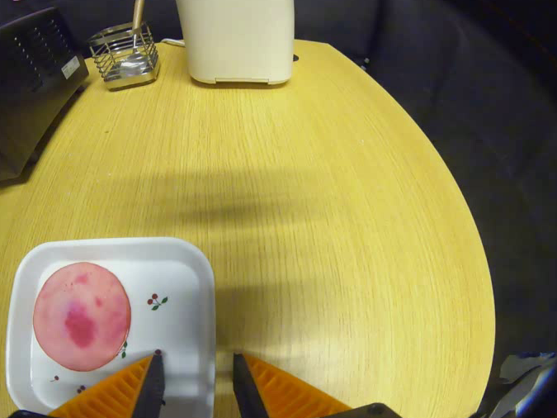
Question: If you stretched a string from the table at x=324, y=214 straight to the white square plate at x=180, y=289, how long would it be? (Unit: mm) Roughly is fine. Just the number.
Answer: 123

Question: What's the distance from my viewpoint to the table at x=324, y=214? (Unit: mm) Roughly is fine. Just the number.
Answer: 208

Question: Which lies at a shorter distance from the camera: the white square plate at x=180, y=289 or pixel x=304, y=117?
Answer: white square plate at x=180, y=289

